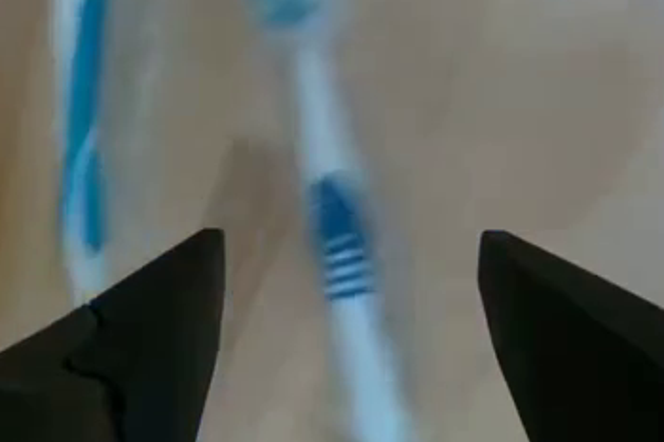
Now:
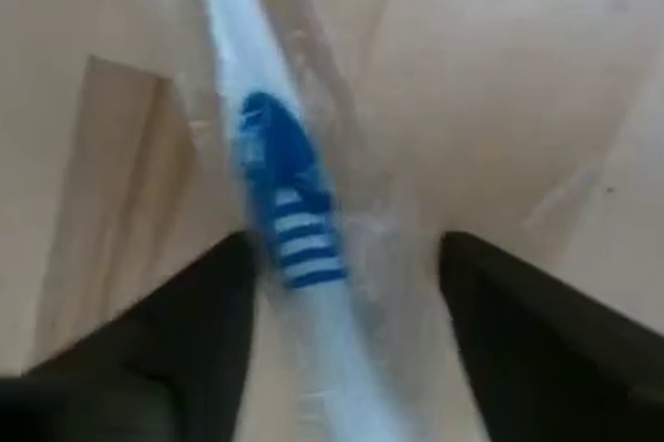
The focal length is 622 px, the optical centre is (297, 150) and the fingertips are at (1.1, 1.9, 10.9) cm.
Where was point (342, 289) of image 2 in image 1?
[370, 299]
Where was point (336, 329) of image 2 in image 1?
[364, 322]
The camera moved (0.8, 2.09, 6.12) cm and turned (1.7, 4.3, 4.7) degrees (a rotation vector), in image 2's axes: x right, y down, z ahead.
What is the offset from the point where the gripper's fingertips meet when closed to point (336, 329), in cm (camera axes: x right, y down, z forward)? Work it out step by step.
Match in image 1: (364, 322)
Lens distortion: small
Without the rotation = (364, 322) rotated by (-1.7, -4.3, -4.7) degrees = (332, 337)
Disparity in y = 337 - 329 = 8 px, too small to triangulate
Depth ≈ 10.8 cm
Right of the camera = (x - centre x) · depth / focal length = (336 - 297) · 10.8 / 622 = 0.7 cm
Down from the camera = (y - centre y) · depth / focal length = (329 - 150) · 10.8 / 622 = 3.1 cm
From the fingertips = (right, down, depth) - fingertips = (0.7, 3.1, 10.8) - (1.1, 1.9, 10.9) = (-0.4, 1.2, -0.1) cm
If I closed now, would that point be between the fingertips? maybe
